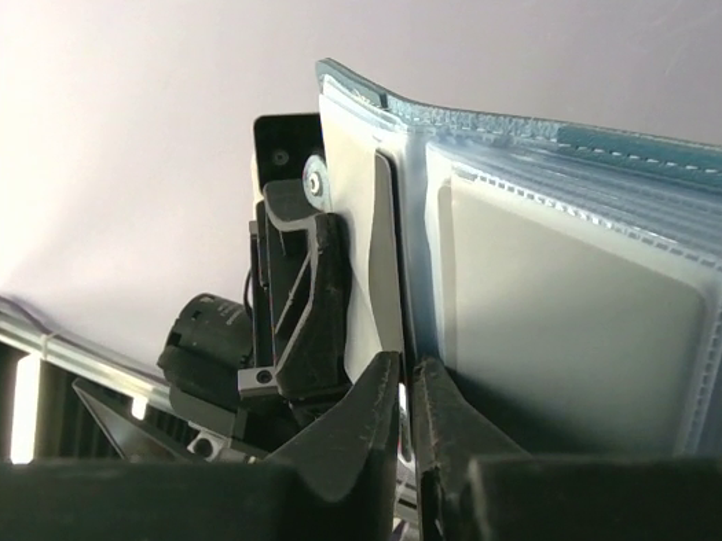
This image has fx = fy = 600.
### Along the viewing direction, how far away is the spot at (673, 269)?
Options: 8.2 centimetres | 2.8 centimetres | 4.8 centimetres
8.2 centimetres

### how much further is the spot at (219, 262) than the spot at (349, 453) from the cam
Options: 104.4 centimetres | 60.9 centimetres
60.9 centimetres

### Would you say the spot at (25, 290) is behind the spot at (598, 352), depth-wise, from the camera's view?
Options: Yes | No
Yes

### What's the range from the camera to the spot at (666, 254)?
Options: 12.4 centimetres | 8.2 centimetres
8.2 centimetres

